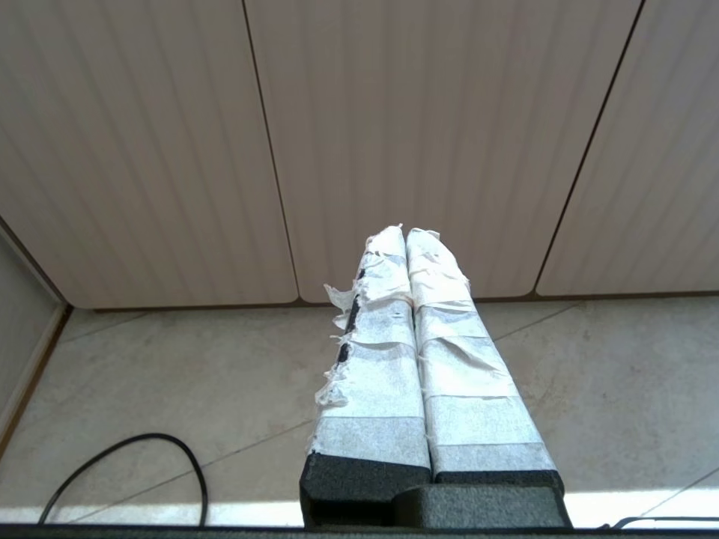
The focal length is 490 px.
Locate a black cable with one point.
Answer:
[157,436]

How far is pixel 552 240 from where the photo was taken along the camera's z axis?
79.7 cm

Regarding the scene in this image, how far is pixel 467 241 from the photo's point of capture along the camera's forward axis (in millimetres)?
791

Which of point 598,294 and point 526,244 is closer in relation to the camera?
point 526,244

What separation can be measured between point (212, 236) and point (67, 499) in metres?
0.446

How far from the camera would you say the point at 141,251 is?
791mm

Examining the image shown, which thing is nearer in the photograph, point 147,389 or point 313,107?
point 313,107

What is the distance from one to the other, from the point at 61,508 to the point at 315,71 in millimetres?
714

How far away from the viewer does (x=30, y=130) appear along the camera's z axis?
61.9 cm

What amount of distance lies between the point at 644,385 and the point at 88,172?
36.69 inches

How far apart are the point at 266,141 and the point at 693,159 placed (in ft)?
1.932

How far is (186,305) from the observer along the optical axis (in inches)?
35.66

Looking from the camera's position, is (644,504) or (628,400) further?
(628,400)

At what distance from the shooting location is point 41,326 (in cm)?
87.9

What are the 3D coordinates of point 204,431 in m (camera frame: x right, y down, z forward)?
(-0.252, 0.263, 0.787)

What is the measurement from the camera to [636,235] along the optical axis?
791 millimetres

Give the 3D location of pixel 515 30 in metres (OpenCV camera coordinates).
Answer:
(0.172, -0.264, 0.540)

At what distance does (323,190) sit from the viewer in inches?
27.76
